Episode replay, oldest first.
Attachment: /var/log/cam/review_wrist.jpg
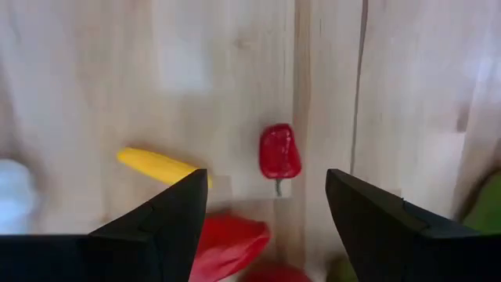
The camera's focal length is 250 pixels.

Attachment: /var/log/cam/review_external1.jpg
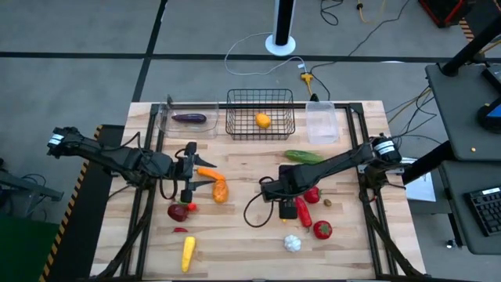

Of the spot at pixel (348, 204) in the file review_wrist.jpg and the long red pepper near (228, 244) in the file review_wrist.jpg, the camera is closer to the spot at pixel (348, 204) in the file review_wrist.jpg.
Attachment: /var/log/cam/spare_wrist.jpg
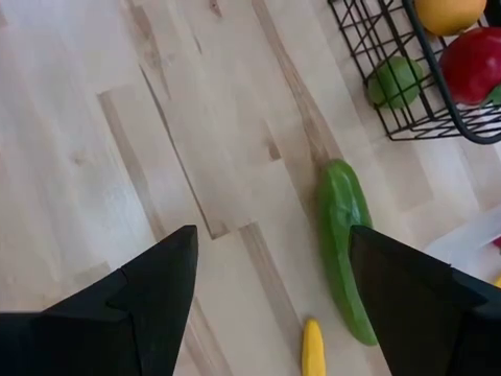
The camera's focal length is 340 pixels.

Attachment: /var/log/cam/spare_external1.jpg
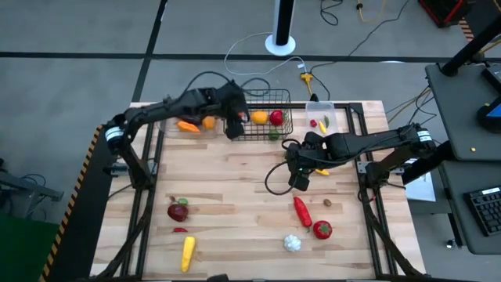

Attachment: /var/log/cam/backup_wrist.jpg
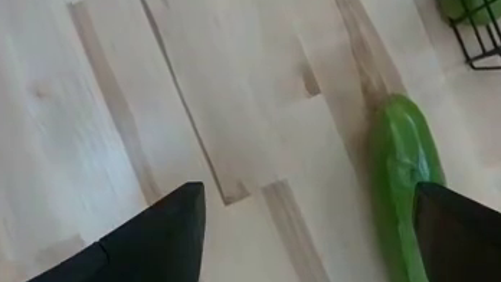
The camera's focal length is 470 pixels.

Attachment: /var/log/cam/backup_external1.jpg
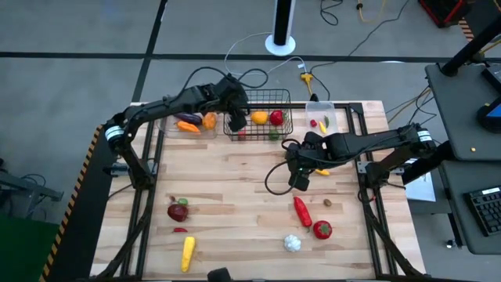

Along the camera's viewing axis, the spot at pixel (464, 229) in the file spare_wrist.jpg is 34.1cm out.
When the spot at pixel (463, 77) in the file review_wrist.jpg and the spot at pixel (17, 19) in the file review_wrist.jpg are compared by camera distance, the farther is the spot at pixel (463, 77) in the file review_wrist.jpg.
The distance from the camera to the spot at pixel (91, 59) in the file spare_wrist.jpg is 29.0cm.
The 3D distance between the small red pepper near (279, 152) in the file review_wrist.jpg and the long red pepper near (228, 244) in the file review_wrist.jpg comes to 6.8cm.
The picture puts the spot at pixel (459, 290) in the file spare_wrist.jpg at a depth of 6.6cm.
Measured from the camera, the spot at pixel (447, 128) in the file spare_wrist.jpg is 31.9cm away.
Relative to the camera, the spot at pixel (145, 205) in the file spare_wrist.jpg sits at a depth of 29.1cm.
